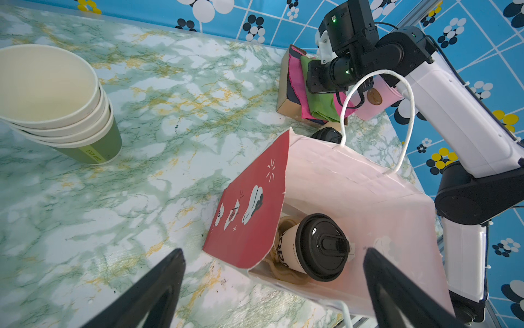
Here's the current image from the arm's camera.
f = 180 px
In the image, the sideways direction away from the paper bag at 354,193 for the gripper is left.
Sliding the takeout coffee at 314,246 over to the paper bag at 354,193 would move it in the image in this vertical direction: up.
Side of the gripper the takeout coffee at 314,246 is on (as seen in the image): right
